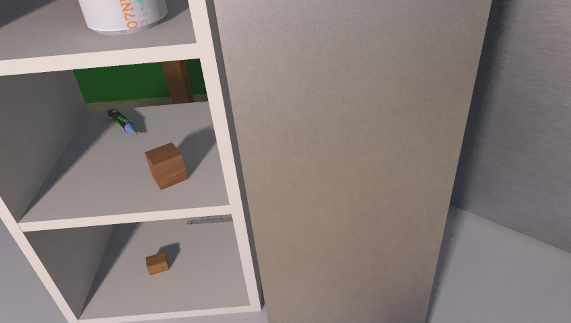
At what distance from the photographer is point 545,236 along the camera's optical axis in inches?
24.59

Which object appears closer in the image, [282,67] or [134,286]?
[282,67]

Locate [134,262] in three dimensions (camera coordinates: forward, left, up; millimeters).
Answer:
(646, 227, -151)

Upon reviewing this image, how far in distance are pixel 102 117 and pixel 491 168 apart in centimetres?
57.8

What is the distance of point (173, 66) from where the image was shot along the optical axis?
2.51 meters

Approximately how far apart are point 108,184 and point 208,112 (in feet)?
0.60

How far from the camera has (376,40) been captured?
0.26 m

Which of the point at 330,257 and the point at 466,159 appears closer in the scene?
the point at 330,257

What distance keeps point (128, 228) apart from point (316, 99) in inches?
20.85

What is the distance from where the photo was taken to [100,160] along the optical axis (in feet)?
1.80

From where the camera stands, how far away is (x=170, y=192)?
0.49 meters

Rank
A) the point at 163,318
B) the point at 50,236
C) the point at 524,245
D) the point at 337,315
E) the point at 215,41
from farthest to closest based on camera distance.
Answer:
1. the point at 524,245
2. the point at 163,318
3. the point at 50,236
4. the point at 337,315
5. the point at 215,41

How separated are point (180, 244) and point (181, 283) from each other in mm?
76

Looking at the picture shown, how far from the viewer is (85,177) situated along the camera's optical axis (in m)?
0.52

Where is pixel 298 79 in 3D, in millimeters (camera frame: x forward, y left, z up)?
(270, -8, 52)

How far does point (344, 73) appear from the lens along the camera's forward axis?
269 mm

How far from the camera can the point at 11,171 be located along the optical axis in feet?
1.51
